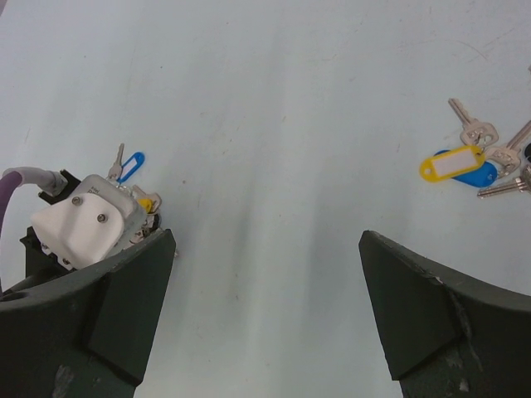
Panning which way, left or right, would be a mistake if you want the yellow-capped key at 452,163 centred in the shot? left
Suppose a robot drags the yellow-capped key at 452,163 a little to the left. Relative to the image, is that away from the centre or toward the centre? toward the centre
